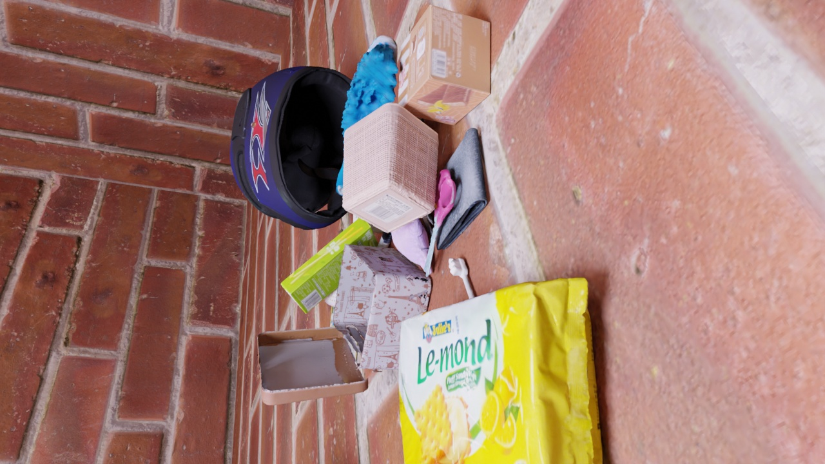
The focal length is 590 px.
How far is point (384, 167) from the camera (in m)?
0.641
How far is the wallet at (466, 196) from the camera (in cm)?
68.5
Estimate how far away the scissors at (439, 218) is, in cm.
69.7
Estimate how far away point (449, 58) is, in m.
0.651
